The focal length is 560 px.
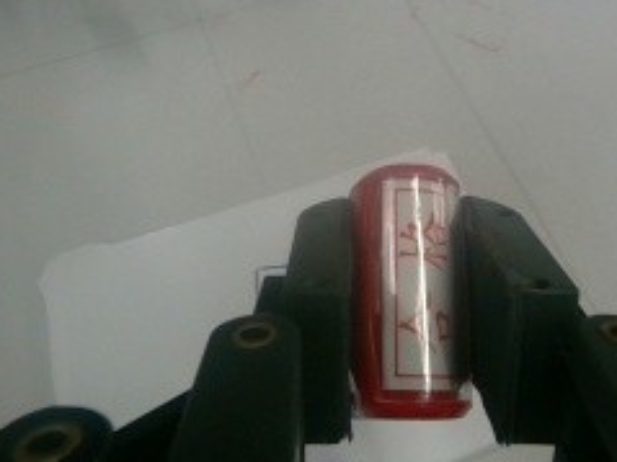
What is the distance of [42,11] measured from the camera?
0.257 meters

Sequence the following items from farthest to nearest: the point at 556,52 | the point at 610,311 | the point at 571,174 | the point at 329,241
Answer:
1. the point at 556,52
2. the point at 571,174
3. the point at 610,311
4. the point at 329,241

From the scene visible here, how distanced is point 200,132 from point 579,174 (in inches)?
5.92

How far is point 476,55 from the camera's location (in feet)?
0.777

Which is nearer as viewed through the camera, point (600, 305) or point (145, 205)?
point (600, 305)

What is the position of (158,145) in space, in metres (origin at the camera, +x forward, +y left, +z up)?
(0.225, 0.058, 0.034)

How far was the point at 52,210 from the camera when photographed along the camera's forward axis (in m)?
0.215

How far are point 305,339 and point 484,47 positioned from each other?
204mm

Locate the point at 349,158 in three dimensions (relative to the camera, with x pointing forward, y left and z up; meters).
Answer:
(0.219, -0.017, 0.028)

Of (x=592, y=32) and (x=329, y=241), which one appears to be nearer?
(x=329, y=241)

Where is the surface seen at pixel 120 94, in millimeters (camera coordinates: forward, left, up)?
(236, 77, 57)

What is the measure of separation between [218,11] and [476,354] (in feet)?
0.710

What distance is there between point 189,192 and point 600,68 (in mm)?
180

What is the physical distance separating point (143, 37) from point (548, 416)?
23.1 cm

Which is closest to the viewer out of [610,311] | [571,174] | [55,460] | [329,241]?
[55,460]

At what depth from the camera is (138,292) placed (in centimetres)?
19.9

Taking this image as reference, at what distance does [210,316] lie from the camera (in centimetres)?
19.4

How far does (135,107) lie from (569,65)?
0.184 m

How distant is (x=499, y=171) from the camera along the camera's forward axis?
213 mm

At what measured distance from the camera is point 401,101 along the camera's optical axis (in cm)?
22.9

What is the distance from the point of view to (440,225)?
9.1 cm

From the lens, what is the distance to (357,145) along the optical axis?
0.221 metres

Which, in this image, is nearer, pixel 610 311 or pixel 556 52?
pixel 610 311
